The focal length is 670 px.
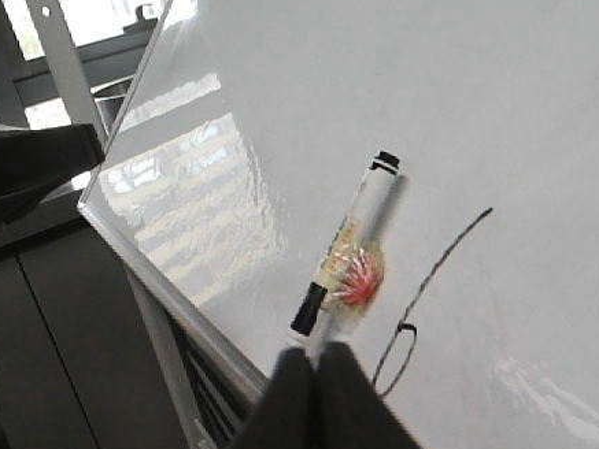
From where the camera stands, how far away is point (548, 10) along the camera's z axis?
32.1 centimetres

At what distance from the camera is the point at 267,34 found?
1.936 feet

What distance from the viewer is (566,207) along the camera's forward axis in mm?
278

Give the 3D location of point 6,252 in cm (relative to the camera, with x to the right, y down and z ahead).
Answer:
(-44.0, 4.2, 102.6)

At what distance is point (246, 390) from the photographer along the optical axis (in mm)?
423

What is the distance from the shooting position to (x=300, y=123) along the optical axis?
49.1 centimetres

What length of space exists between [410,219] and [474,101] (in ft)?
0.229

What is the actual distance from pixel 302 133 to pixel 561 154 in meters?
0.228

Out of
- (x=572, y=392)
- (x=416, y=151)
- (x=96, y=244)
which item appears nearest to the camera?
(x=572, y=392)

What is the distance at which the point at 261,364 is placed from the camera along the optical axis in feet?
1.405

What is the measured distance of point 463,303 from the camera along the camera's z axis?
1.010 ft

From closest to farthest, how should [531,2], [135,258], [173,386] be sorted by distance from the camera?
[531,2] < [135,258] < [173,386]

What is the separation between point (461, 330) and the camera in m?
0.304

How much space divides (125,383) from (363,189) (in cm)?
91.7

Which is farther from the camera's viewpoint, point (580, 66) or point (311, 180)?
point (311, 180)

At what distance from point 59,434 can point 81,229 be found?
14.01 inches

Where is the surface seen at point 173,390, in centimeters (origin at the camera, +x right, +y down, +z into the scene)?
(-18.1, 23.9, 97.5)

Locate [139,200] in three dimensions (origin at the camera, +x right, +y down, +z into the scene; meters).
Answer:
(-0.174, -0.026, 0.731)

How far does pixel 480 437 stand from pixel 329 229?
0.565 feet

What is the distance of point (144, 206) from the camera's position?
710mm

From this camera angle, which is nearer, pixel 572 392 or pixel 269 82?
pixel 572 392

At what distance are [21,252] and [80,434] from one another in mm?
339
